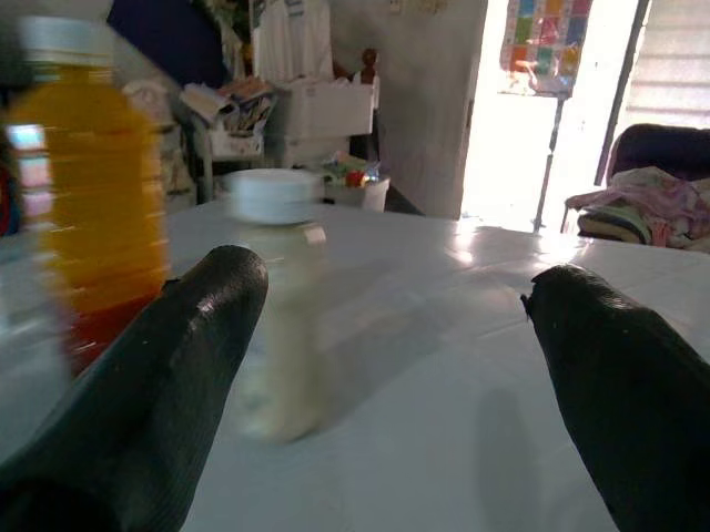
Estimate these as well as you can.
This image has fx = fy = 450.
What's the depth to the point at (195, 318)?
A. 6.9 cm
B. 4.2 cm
A
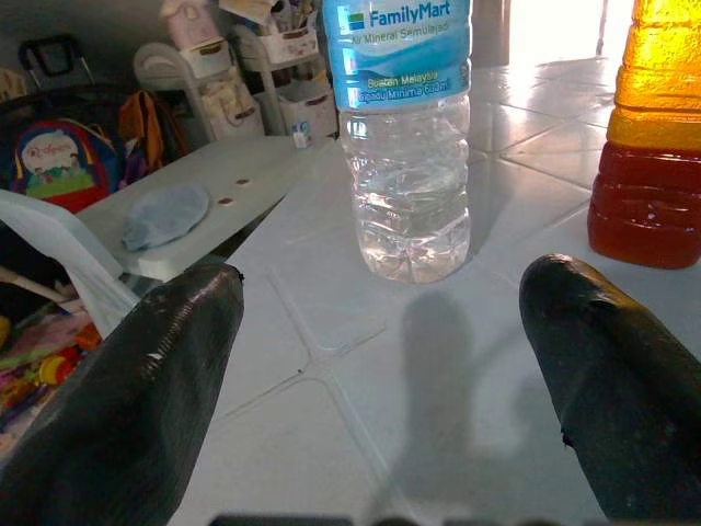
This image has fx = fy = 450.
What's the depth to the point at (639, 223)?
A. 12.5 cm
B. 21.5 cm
B
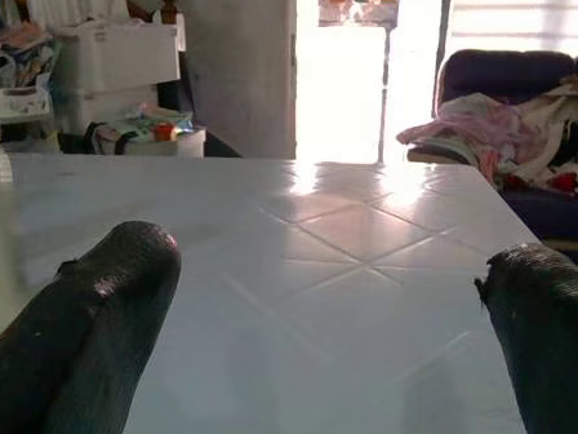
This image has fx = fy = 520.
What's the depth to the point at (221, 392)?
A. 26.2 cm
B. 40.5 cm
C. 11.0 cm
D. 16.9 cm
A
